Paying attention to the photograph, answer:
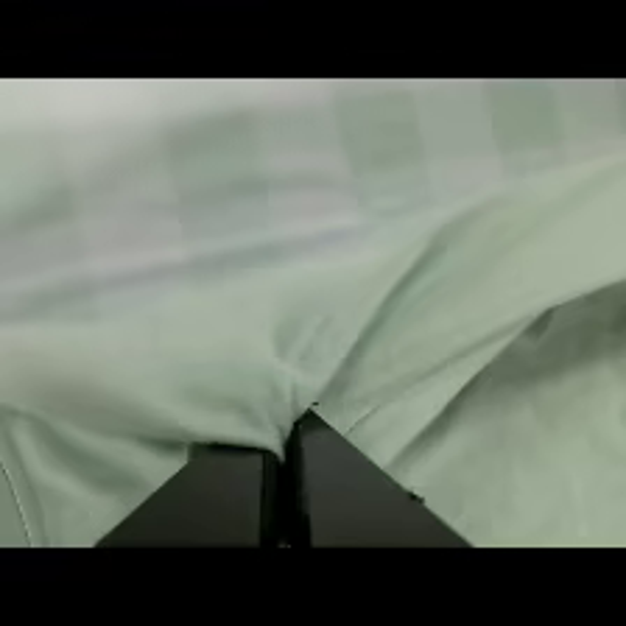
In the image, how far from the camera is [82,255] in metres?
0.26

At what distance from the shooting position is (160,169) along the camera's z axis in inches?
10.62

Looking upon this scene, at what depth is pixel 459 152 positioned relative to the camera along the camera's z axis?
0.31m

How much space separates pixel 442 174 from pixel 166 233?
0.13 metres

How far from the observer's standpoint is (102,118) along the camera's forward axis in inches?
10.40

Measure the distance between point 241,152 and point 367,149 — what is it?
0.189 ft

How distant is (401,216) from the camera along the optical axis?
11.88 inches

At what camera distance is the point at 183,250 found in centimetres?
27.1

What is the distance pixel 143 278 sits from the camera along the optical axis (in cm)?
26.5

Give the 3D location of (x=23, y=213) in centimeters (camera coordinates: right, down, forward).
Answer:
(-10.1, -4.2, 25.3)

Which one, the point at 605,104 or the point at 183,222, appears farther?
the point at 605,104

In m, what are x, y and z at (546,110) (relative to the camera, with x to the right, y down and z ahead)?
(0.125, -0.105, 0.330)

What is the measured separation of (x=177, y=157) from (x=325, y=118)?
0.07 meters

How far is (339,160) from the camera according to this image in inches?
11.57

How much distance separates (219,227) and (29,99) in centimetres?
8.7

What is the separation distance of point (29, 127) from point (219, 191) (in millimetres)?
76

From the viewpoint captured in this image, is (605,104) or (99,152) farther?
(605,104)

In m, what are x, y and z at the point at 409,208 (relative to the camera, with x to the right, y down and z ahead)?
(0.053, -0.052, 0.303)

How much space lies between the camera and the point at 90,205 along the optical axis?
10.25 inches

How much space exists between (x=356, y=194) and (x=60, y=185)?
0.405 feet
